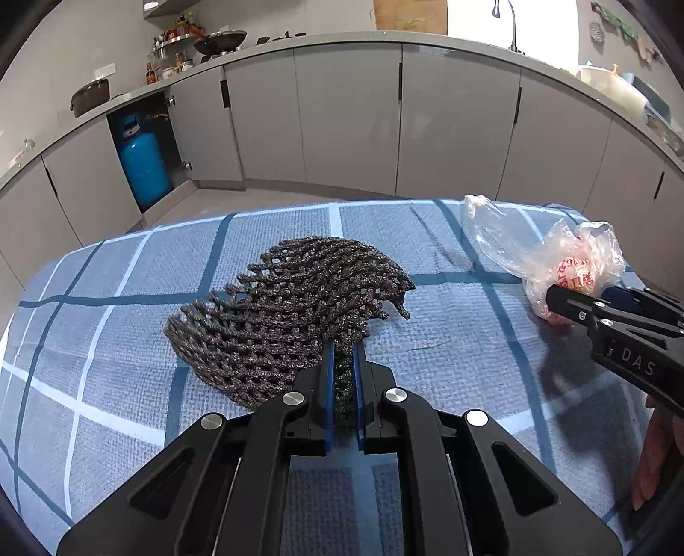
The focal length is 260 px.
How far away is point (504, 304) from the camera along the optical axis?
160 millimetres

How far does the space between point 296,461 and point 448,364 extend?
0.312ft

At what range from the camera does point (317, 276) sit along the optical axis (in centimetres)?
14.5

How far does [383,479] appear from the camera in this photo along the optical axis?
95mm

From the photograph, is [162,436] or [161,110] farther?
[161,110]

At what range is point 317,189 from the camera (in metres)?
1.22

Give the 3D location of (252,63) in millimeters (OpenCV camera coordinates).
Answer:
(-378, -950, 816)

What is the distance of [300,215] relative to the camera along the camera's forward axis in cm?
23.9

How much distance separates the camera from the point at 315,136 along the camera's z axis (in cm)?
101.8

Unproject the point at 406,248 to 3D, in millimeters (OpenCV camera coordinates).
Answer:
(53, -25, 200)

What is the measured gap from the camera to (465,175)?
2.969ft

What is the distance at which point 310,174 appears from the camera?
116.9cm

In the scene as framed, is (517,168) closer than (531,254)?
No

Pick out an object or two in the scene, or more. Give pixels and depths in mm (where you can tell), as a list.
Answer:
- blue gas cylinder (143,161): 1108 mm
- blue checked tablecloth (107,385)
- bag (555,256): 132 mm
- dark grey foam net (290,308)

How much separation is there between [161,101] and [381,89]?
1.32 meters

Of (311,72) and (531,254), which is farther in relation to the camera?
(311,72)

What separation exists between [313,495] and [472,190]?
1114 mm

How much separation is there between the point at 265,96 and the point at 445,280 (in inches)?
46.42
